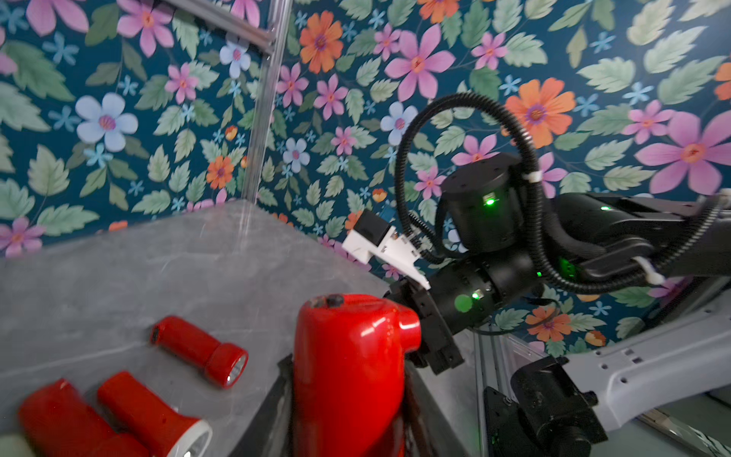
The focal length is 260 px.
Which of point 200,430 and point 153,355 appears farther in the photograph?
point 153,355

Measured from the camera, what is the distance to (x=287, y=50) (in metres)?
0.667

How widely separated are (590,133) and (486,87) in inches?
8.21

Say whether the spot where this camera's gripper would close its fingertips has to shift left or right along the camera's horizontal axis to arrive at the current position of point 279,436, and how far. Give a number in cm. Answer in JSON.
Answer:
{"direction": "left", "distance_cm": 2.0}

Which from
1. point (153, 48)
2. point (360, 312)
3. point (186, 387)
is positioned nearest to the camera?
point (360, 312)

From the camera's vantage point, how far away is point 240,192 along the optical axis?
0.779 meters

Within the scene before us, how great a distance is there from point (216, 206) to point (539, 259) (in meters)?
0.705

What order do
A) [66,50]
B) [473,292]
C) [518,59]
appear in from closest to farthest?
[473,292]
[66,50]
[518,59]

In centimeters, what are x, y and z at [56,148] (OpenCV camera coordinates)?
(-45.6, -11.8, 39.1)

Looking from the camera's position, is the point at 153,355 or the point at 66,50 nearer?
the point at 153,355

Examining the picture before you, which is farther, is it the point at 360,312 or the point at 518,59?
the point at 518,59

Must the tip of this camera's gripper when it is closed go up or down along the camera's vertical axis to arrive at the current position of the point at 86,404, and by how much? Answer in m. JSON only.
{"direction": "down", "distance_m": 0.107}

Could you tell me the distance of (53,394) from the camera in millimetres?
240

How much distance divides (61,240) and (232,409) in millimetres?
406

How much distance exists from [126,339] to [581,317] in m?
0.856

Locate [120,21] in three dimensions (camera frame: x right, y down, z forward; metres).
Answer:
(-0.356, -0.300, 0.391)

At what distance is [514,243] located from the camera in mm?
222

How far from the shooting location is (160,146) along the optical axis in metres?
0.523

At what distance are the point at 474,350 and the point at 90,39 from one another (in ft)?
2.765

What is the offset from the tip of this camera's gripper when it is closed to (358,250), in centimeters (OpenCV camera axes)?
(0.4, -3.2, 14.8)

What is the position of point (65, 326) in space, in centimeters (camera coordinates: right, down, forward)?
(-35.7, 11.2, 31.5)

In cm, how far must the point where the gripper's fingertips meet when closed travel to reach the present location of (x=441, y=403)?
41.6

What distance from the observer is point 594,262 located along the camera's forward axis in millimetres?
192

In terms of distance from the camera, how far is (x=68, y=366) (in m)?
0.284

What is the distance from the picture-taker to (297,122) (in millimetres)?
708

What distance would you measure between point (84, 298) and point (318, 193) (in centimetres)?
50.6

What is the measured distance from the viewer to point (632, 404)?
26.5cm
